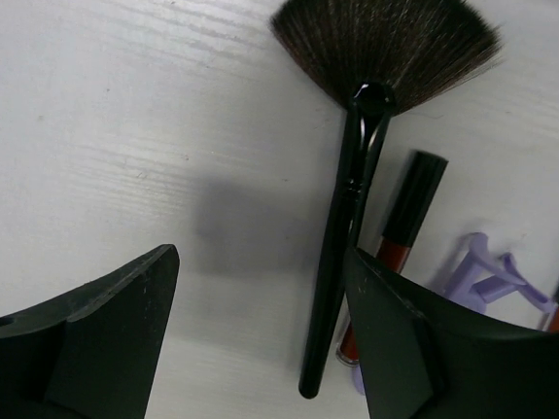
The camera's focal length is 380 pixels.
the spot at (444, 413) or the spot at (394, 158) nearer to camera the spot at (444, 413)
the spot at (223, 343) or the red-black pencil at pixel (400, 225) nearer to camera the red-black pencil at pixel (400, 225)
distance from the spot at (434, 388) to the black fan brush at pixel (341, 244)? 9.7 cm
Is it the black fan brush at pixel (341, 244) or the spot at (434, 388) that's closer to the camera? the spot at (434, 388)
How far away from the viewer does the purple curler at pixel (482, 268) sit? 15.7 cm
